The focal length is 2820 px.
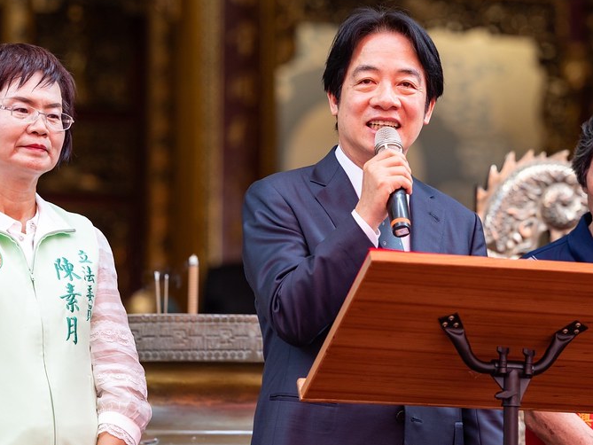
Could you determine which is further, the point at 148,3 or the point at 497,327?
the point at 148,3

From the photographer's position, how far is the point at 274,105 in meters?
12.4

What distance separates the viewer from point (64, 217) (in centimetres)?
454

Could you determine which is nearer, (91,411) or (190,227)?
(91,411)

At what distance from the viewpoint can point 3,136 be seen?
431 centimetres

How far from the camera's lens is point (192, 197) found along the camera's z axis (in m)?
12.1

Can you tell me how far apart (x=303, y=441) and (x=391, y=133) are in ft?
1.47

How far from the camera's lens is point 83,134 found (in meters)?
13.1

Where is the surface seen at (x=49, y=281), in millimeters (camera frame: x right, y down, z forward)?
(-379, 90, 4320)

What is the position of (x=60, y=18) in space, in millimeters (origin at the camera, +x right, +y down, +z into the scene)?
(-1100, -953, 13142)

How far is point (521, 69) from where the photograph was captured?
47.0 ft

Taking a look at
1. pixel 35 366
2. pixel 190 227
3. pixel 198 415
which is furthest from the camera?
pixel 190 227

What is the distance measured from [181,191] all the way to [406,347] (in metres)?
8.66

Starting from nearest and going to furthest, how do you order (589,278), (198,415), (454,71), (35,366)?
(589,278) < (35,366) < (198,415) < (454,71)

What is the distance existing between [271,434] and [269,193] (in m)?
0.42

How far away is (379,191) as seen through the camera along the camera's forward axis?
3635 mm

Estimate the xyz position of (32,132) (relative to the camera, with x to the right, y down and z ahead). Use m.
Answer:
(-0.41, -0.14, 4.34)

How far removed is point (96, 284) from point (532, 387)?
3.04ft

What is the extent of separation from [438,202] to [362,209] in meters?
0.65

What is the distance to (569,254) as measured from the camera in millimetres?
4916

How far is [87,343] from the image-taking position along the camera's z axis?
4398 millimetres

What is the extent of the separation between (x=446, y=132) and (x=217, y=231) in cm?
254

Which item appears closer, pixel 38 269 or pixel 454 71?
pixel 38 269
